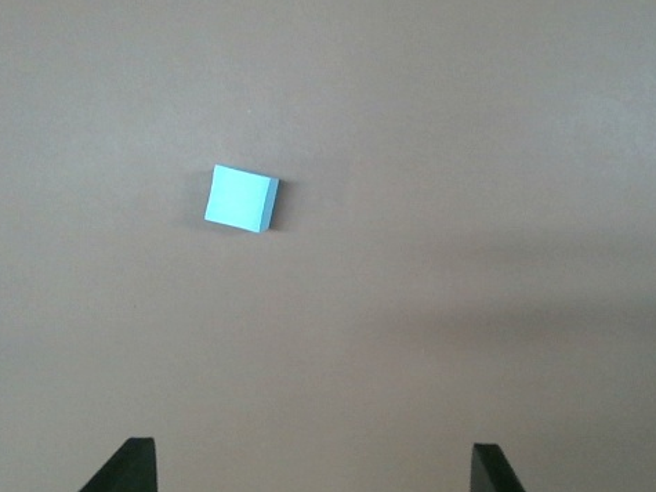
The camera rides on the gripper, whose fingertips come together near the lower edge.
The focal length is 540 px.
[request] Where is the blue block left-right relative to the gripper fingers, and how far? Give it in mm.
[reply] Left 103 millimeters
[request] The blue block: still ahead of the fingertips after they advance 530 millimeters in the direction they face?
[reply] No
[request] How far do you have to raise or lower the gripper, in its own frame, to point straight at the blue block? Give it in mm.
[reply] Up 105 millimeters
